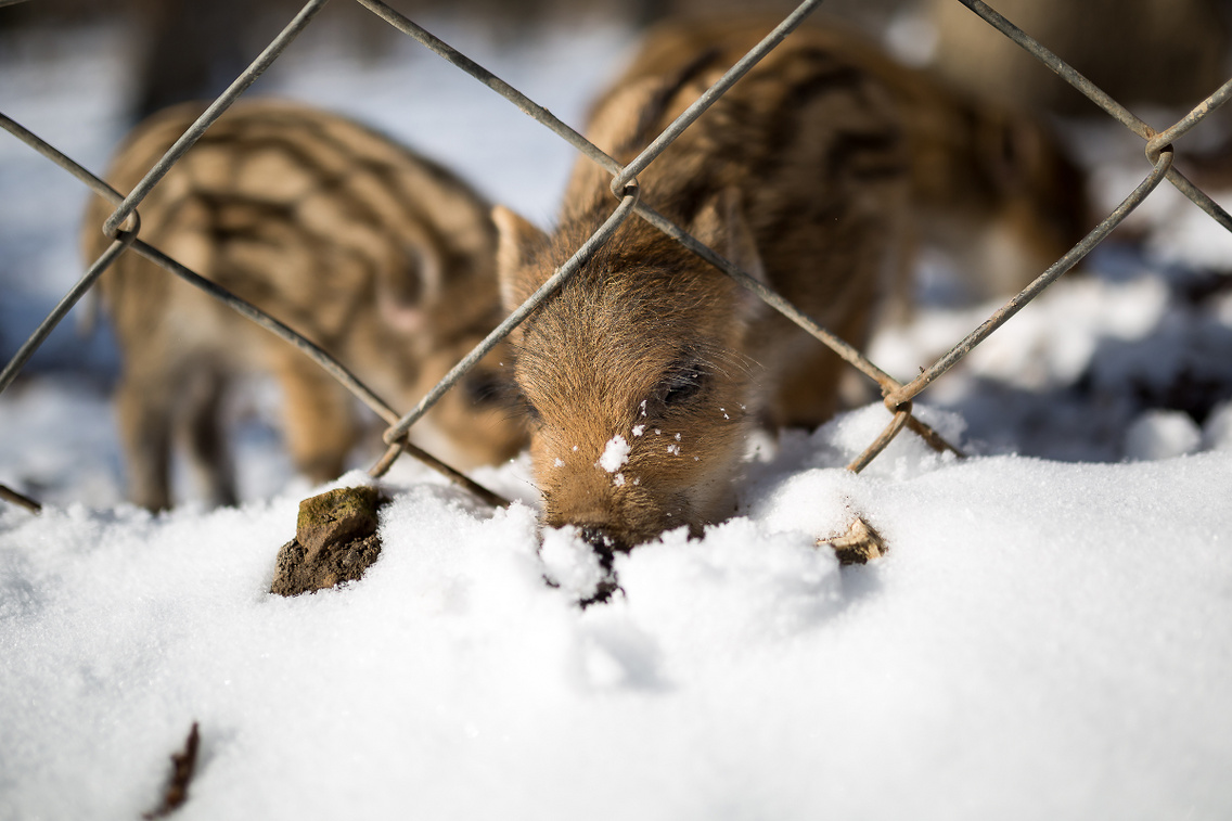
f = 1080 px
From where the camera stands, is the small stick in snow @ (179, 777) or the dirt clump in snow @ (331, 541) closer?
small stick in snow

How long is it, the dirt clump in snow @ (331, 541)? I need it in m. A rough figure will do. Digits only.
0.06

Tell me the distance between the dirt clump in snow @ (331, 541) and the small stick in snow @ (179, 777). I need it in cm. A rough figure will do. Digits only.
10

